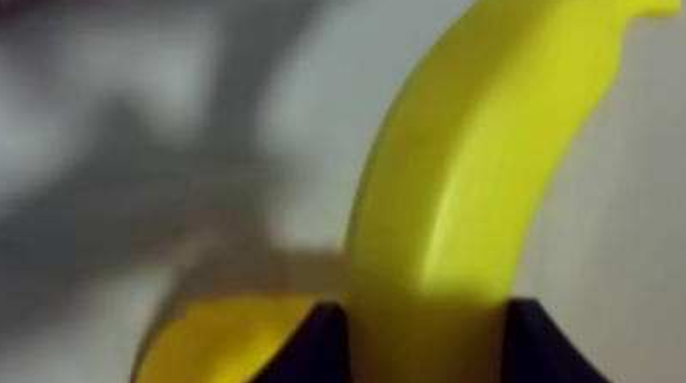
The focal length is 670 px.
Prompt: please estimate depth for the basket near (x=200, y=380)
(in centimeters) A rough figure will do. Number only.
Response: 23

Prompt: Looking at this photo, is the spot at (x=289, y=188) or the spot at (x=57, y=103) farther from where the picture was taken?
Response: spot at (x=289, y=188)

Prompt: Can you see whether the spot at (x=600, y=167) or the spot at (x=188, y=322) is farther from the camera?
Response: spot at (x=600, y=167)

